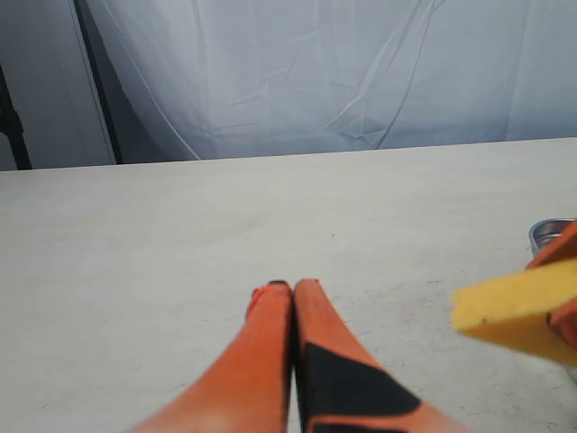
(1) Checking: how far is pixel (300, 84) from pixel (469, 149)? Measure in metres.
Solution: Around 0.283 m.
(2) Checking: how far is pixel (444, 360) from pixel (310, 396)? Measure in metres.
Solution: Around 0.315 m.
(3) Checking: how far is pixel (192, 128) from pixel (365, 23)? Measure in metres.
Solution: Around 0.329 m.
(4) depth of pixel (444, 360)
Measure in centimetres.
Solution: Around 34.5 cm.
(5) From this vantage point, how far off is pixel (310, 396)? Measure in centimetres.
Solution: Around 6.9 cm.
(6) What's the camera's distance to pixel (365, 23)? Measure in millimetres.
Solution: Around 675 mm.
